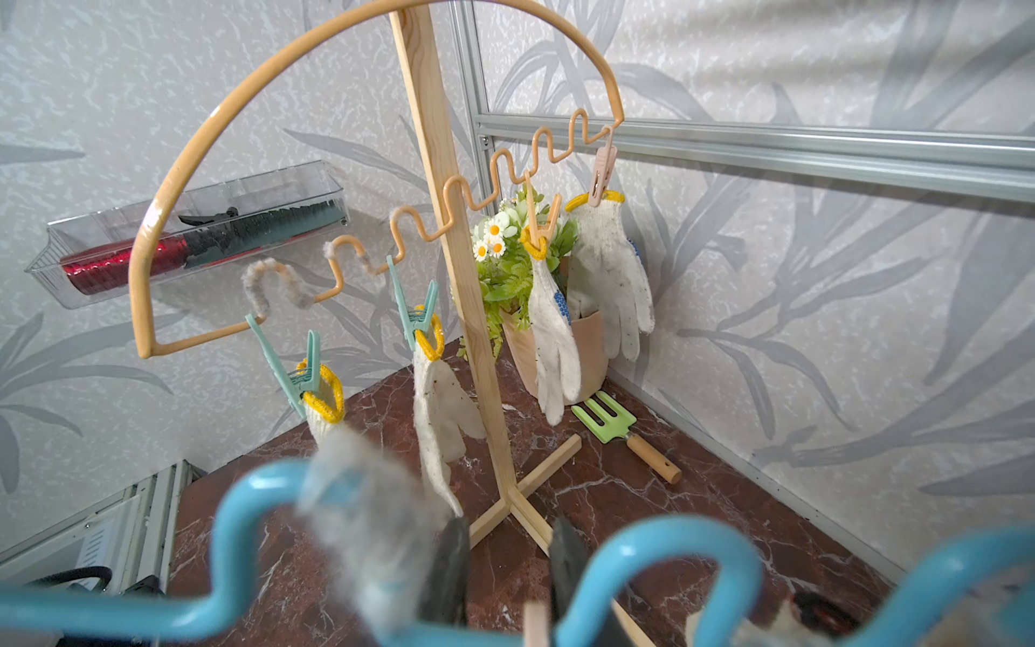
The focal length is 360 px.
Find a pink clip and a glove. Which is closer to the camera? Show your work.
Pink clip: at (605, 153), depth ≈ 37.0 cm
Glove: at (609, 286), depth ≈ 45.8 cm
Depths: 37.0 < 45.8
Closer to the camera: pink clip
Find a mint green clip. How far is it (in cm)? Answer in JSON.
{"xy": [299, 380], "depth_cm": 24.5}
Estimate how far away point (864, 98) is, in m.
0.290
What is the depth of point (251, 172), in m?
0.569
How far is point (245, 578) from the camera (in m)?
0.078
